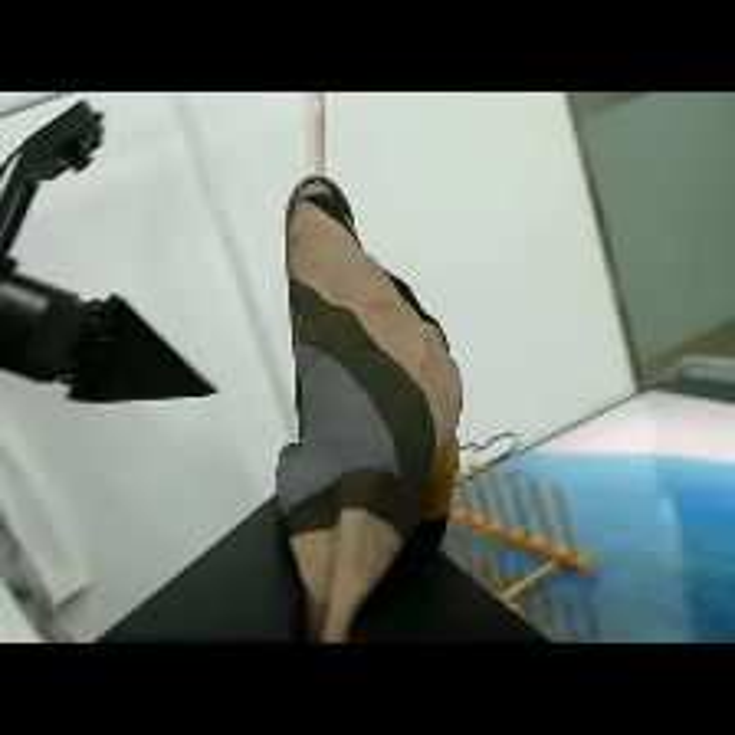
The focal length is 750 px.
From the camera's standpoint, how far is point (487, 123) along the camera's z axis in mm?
1209

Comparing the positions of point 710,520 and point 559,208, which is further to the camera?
point 559,208

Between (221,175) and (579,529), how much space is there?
71.2cm

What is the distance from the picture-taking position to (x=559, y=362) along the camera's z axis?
1.316m

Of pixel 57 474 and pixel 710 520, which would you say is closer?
pixel 710 520

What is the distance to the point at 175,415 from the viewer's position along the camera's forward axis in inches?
47.29

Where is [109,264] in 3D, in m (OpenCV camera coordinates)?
(-0.317, -0.216, 1.140)

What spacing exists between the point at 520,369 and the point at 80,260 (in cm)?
74.5

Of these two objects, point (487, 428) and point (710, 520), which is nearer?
point (710, 520)

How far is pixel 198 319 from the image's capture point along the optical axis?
3.838 feet

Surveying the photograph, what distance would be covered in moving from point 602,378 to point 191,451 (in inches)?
28.56

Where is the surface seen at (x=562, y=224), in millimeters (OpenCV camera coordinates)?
(412, -308, 1275)

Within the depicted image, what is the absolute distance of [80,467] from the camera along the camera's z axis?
3.970 feet

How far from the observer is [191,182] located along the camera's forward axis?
3.705ft

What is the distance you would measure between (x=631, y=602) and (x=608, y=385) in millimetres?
660

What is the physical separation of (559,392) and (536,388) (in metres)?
0.043

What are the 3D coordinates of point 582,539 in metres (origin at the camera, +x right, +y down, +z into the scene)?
(0.310, 0.157, 0.887)

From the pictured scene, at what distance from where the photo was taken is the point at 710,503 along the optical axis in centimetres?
86.4

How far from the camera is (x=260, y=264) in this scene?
1.154 meters

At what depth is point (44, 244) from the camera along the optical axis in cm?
111.9

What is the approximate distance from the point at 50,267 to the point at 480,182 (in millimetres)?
693
